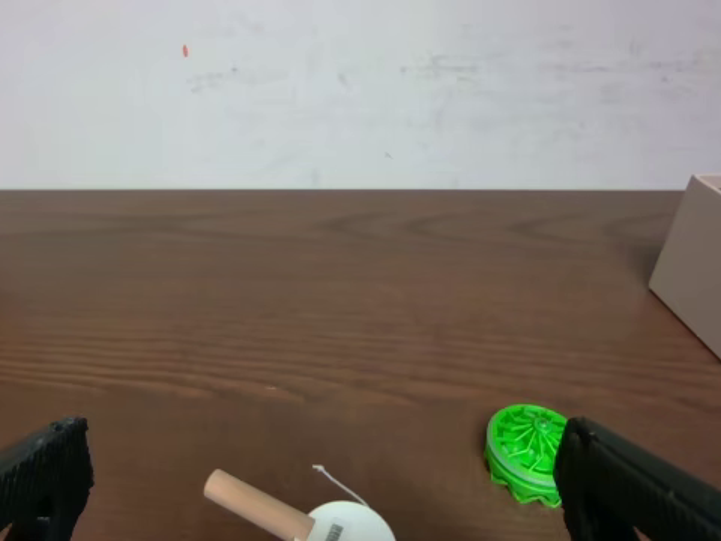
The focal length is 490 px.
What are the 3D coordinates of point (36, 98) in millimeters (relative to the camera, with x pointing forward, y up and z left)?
(559, 211, 396)

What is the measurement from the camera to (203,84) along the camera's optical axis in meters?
0.55

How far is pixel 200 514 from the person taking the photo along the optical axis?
9.81 inches

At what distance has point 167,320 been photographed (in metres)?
0.39

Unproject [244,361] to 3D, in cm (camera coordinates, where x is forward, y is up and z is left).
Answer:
(34.9, -6.6, 8.5)

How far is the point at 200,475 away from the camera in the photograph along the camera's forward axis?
10.59 inches

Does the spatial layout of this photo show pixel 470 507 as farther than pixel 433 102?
No

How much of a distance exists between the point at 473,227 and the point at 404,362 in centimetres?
23.0

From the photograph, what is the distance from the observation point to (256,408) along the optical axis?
312 millimetres

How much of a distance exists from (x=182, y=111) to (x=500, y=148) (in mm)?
383

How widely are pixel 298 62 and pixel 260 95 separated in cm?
5.8

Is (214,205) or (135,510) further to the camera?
(214,205)

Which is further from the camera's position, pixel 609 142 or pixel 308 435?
pixel 609 142

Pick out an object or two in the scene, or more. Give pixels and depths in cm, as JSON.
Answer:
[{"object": "stick toy", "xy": [299, 517], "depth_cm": 23.8}]

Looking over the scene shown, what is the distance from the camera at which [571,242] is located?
50.6 cm

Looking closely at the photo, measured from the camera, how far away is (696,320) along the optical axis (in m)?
0.38

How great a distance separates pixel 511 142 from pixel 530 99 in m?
0.05

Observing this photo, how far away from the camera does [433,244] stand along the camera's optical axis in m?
0.50
